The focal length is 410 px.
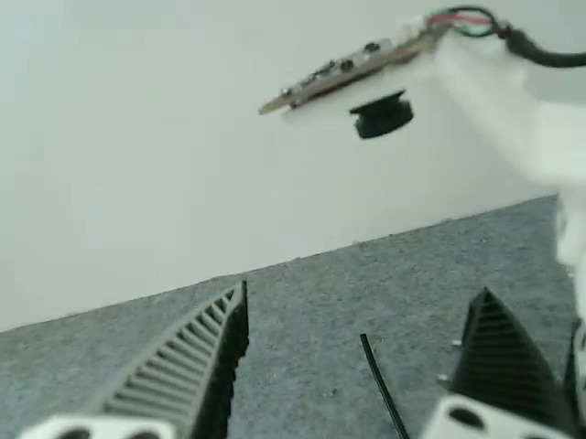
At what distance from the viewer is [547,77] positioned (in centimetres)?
46.8

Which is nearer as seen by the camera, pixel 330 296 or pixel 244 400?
pixel 244 400

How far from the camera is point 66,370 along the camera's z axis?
1.428 feet

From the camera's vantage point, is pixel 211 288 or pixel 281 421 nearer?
pixel 281 421

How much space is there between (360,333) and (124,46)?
0.365 metres

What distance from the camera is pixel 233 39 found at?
1.387 feet

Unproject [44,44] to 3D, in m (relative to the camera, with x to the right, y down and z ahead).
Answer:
(-0.243, -0.174, 0.407)

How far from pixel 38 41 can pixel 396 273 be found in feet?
1.430

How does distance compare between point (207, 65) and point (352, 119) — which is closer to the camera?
point (207, 65)

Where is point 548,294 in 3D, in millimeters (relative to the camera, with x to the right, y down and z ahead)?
(232, 67, 374)

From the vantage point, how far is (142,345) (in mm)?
443

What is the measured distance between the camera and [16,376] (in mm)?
446

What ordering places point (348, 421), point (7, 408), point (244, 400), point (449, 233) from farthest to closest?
point (449, 233) > point (7, 408) > point (244, 400) > point (348, 421)

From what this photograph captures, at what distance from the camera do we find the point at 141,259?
512 millimetres

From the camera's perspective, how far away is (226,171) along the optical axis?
0.480m

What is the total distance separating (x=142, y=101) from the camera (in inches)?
17.29

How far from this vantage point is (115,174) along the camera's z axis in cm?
46.7

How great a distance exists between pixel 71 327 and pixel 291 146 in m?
0.347

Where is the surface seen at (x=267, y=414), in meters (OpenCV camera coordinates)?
(-0.018, 0.153, 0.326)

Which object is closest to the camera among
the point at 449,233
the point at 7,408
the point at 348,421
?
the point at 348,421

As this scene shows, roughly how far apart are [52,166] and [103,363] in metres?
0.220

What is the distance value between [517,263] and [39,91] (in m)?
0.520

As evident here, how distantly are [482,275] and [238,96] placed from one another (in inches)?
12.45
